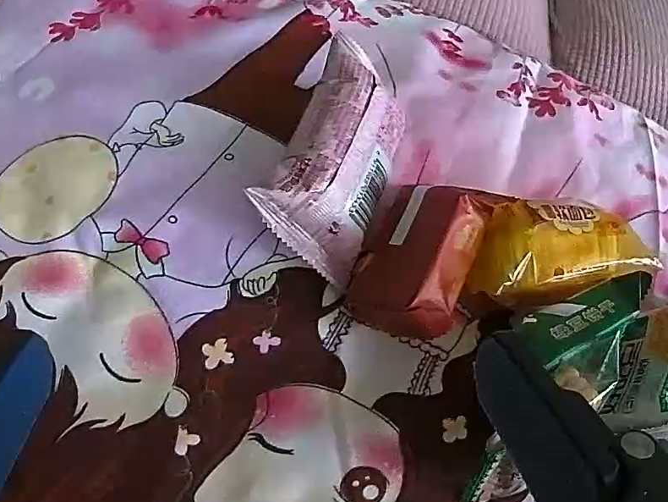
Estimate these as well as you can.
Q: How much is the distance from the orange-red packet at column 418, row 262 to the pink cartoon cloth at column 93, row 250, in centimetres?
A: Looks like 14.0 cm.
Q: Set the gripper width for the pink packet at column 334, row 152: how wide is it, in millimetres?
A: My estimate is 47 mm.
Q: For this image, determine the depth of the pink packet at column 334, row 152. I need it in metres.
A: Maybe 0.213 m.
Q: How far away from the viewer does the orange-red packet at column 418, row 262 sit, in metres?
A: It's 0.196 m away.
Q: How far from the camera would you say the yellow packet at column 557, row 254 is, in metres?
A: Roughly 0.194 m from the viewpoint.
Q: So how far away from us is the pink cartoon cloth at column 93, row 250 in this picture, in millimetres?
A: 223 mm, roughly.
